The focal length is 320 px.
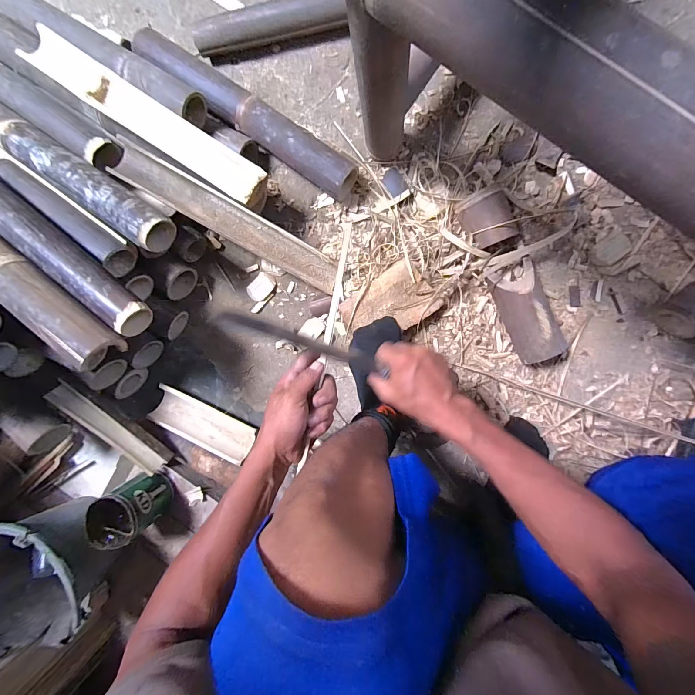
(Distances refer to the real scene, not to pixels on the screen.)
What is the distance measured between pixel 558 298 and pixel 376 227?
0.357m

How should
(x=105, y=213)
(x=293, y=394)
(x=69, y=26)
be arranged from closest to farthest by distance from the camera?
1. (x=293, y=394)
2. (x=105, y=213)
3. (x=69, y=26)

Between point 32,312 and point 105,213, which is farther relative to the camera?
point 105,213

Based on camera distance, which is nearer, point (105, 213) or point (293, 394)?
point (293, 394)

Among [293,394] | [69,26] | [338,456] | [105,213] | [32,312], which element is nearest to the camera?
[338,456]

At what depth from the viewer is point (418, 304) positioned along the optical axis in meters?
0.591

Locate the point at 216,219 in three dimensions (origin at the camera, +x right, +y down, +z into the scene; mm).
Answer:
(-239, -234, 589)

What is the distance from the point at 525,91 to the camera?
26.0cm

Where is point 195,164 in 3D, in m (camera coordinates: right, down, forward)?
(-0.255, -0.307, 0.541)

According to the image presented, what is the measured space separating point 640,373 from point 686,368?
0.225 ft

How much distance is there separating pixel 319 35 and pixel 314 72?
0.194 feet

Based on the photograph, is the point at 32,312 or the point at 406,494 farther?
the point at 32,312

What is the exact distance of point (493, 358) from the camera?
61.6 cm

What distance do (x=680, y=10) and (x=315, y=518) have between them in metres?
0.890

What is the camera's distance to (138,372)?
0.678 m

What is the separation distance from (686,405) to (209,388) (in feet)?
2.993

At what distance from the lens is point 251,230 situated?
1.980ft

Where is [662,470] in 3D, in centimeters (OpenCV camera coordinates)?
(35.1, 13.7, 35.9)

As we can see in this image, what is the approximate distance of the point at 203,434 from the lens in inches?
26.92

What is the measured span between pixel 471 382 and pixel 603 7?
508 millimetres

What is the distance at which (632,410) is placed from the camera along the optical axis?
1.921 feet

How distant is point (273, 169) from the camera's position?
642 millimetres

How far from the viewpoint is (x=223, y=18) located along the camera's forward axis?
0.564m
